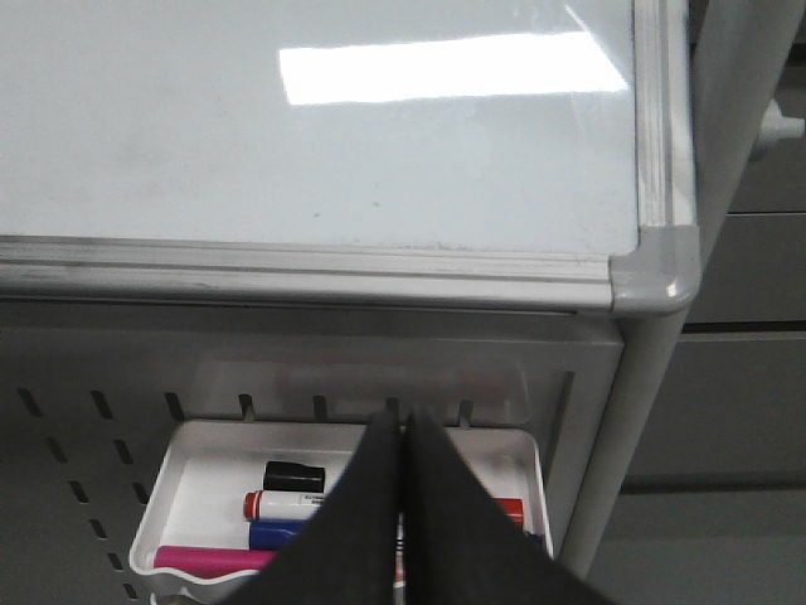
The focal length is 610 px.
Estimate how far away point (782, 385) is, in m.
0.927
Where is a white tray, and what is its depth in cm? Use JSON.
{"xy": [176, 504], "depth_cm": 34.0}
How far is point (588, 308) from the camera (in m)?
0.225
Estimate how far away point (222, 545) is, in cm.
32.5
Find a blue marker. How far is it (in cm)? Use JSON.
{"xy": [271, 532], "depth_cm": 31.6}
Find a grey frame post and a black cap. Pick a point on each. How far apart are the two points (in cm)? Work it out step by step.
Grey frame post: pixel (629, 415), depth ≈ 32.1 cm
Black cap: pixel (294, 477), depth ≈ 33.8 cm
Offset across the image ≈ 18.0 cm
Depth offset = 33.8 − 32.1 = 1.7 cm
Distance = √(offset across the image² + depth offset²) = √(18.0² + 1.7²) = 18.1 cm
